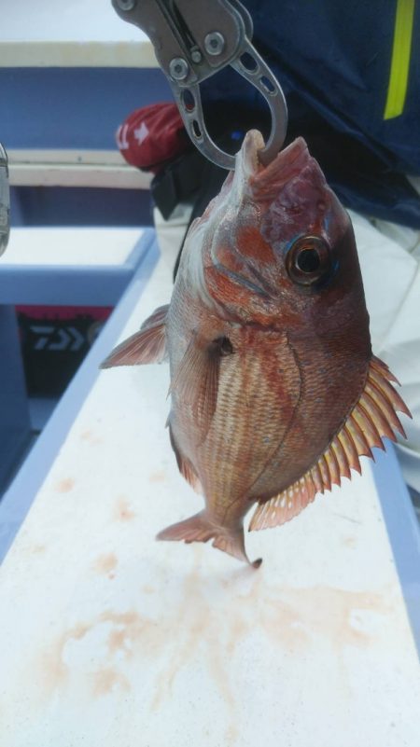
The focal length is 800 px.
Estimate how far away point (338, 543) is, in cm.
57.2
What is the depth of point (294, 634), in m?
0.509
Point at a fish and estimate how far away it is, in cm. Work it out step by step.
Pixel: (267, 351)
Opposite edges: (256, 563), (259, 134)
Size in the image = sqrt((259 - 256)^2 + (563 - 134)^2) = 429 px
True size ≈ 23.5 cm
Depth = focal length * true size / size in the image = 800 * 23.5 / 429 = 43.8 cm
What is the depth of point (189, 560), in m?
0.562
